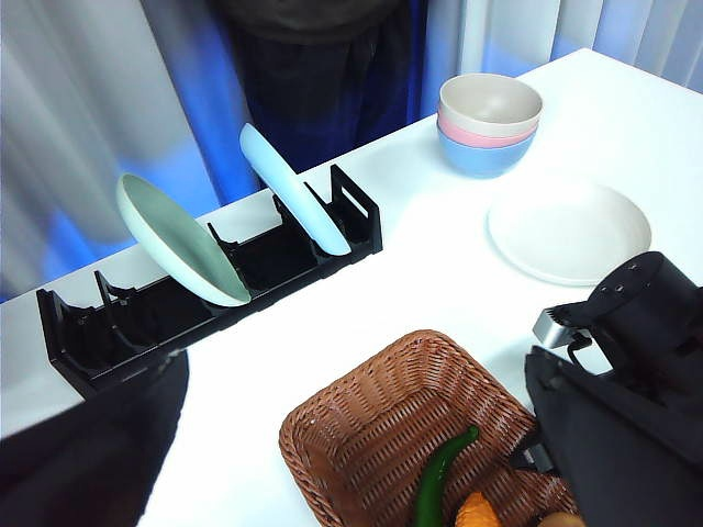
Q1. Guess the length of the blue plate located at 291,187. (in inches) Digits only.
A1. 7.5

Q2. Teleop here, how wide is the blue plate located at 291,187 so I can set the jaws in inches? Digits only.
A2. 1.2

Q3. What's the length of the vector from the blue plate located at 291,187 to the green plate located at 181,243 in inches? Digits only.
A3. 5.6

